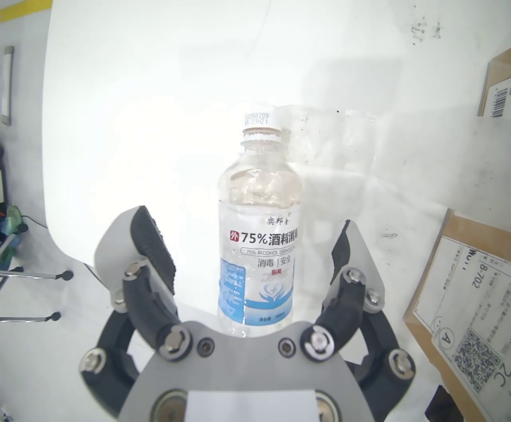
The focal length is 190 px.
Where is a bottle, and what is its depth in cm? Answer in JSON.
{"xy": [260, 189], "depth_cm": 12.5}
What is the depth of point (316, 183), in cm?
16.9
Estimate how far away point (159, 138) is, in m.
0.195
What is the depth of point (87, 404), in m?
1.517
